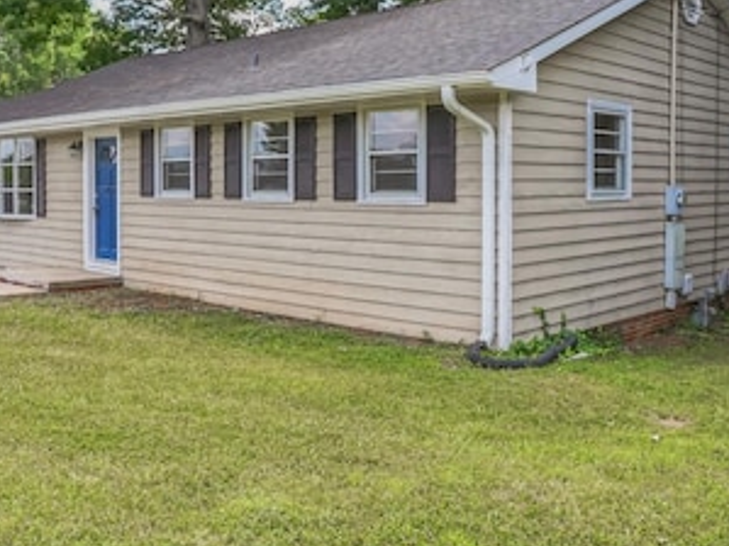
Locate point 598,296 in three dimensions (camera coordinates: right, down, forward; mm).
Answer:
(2270, 207, 7558)

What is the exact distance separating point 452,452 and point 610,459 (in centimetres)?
83

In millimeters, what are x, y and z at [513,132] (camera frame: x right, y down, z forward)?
(1248, -1185, 6408)

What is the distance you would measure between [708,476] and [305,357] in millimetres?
3374

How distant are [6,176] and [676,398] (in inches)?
424

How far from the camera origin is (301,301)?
8.11 meters

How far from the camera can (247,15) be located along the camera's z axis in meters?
20.8

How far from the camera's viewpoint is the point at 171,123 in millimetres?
9351

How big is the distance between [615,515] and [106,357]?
4.38 metres

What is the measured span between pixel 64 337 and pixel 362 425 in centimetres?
368

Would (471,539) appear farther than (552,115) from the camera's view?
No

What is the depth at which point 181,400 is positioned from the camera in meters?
5.20

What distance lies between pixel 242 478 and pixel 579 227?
14.8ft

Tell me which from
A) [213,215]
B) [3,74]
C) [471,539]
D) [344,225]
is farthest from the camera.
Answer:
[3,74]

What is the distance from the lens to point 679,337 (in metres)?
8.05

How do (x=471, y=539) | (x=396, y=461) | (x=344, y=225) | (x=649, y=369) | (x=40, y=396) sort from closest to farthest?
1. (x=471, y=539)
2. (x=396, y=461)
3. (x=40, y=396)
4. (x=649, y=369)
5. (x=344, y=225)

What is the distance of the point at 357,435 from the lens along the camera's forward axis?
4.55 meters

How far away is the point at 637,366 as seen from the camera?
6.48 meters

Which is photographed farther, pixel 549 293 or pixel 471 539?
pixel 549 293

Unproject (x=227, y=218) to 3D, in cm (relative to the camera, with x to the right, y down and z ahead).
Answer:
(-156, -64, 883)

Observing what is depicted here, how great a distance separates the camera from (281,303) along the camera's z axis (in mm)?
8304

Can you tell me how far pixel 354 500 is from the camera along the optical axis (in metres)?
3.61

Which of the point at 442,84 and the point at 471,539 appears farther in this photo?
the point at 442,84
